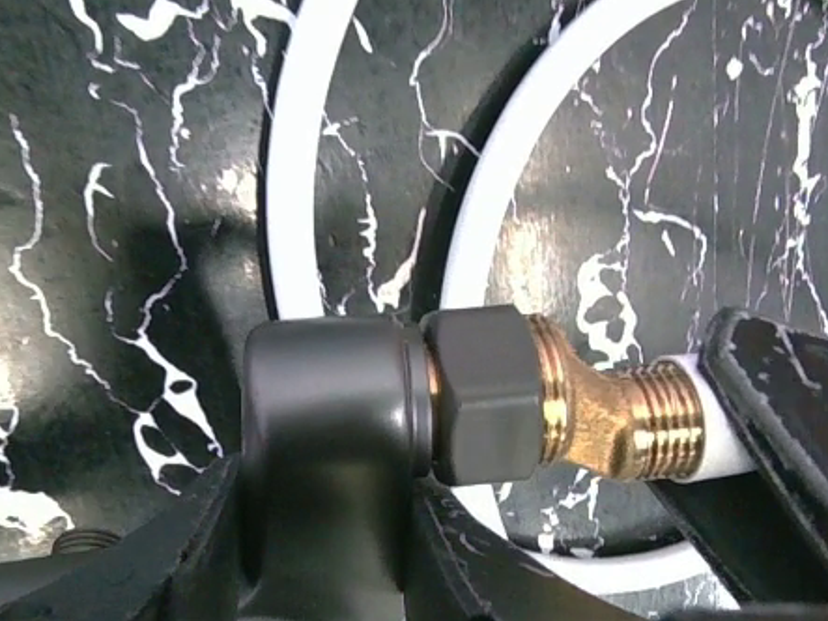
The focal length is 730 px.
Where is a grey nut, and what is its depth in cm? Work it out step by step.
Location: (488, 393)
Edges: (477, 308), (496, 483)
Apparent span = sqrt((496 - 477)^2 + (483 - 308)^2) = 176 px
Real span: about 2.7 cm
Depth = focal length * real span / apparent span = 730 * 2.7 / 176 = 11.2 cm
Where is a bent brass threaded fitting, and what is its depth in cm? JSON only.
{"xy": [610, 421], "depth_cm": 11.4}
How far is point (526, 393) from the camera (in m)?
0.104
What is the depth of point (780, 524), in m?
0.121
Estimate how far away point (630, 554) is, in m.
0.315
